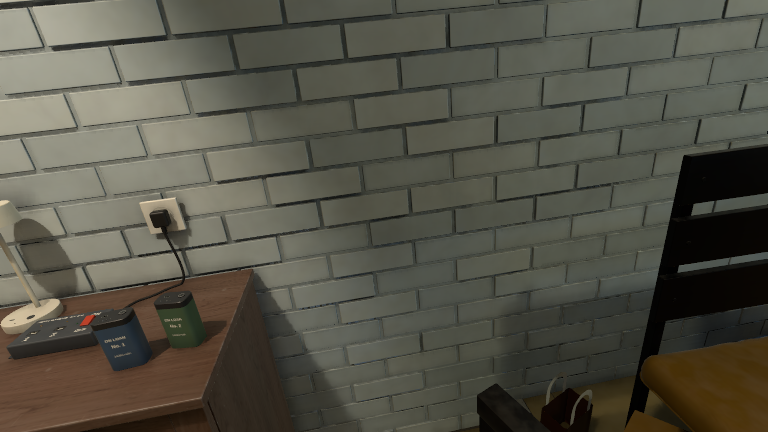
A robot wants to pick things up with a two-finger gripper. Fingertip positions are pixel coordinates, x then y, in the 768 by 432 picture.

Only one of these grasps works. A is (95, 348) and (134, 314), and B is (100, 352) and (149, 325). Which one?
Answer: A

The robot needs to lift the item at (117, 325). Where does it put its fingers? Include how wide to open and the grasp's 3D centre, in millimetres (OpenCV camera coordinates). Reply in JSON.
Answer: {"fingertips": [[92, 342], [141, 317]], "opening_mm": 75, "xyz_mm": [-471, 201, 629]}

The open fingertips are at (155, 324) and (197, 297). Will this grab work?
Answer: Yes

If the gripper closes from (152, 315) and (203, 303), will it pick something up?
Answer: Yes

